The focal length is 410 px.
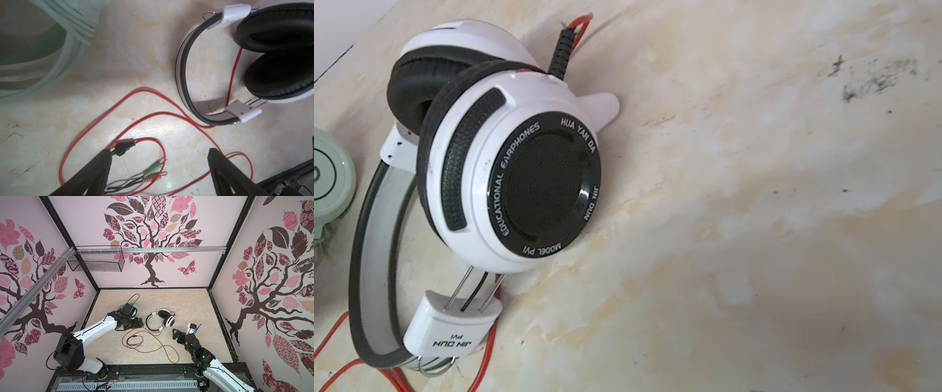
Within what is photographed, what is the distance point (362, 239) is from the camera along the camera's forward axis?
0.999 ft

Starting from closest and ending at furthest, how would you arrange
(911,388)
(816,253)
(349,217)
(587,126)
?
(911,388) → (816,253) → (587,126) → (349,217)

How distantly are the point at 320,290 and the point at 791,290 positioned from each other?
0.415 m

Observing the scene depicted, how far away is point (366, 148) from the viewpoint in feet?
1.373

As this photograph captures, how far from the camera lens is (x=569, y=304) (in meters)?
0.226

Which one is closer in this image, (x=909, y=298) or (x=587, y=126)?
(x=909, y=298)

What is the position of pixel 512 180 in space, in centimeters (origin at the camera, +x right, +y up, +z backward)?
(-5.5, 0.7, -18.4)

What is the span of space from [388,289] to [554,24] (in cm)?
24.1

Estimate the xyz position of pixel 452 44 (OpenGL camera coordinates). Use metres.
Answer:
(-0.100, 0.081, -0.215)

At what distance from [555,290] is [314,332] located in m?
0.286

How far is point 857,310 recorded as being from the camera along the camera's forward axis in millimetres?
171

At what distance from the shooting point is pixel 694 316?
0.640 feet

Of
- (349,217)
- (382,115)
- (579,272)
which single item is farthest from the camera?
(382,115)

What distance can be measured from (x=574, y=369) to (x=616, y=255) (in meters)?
0.059

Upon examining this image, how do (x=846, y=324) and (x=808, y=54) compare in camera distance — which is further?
(x=808, y=54)

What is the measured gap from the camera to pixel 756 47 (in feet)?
0.753

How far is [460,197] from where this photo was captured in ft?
0.583

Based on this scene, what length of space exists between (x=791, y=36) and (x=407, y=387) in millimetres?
304

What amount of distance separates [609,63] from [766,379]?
19.3 cm

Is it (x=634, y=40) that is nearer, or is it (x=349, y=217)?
(x=634, y=40)

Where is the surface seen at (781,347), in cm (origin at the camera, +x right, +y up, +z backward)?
(5.6, -5.5, -17.7)

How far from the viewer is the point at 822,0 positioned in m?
0.222

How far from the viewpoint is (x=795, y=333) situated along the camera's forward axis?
17.6cm
